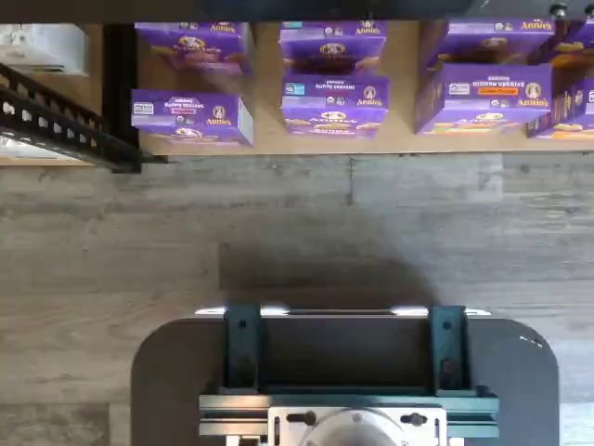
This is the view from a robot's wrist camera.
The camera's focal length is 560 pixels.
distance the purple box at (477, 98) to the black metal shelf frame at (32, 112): 53.5 cm.
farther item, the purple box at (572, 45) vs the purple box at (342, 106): The purple box at (572, 45).
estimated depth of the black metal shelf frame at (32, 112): 63.3 cm.
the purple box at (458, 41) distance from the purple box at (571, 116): 18.3 cm.
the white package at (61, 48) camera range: 83.6 cm.
